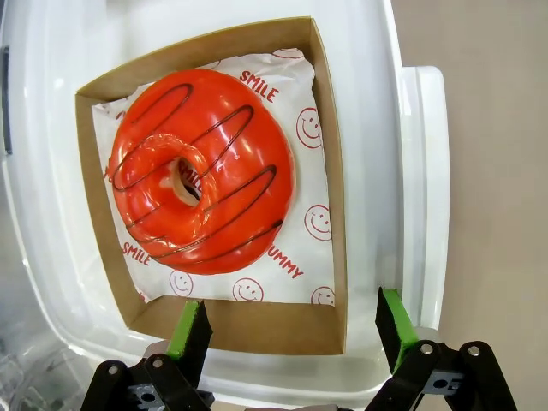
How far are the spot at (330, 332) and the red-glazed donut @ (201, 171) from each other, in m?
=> The distance is about 0.097 metres.
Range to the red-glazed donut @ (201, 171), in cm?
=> Roughly 11.9 centimetres from the viewpoint.
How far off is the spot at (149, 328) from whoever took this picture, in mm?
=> I'd say 167 millimetres.
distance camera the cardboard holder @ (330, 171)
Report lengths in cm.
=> The camera is 13.0 centimetres from the cardboard holder @ (330, 171).
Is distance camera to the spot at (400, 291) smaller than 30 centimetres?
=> yes
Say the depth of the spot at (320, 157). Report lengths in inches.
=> Its depth is about 5.3 inches.
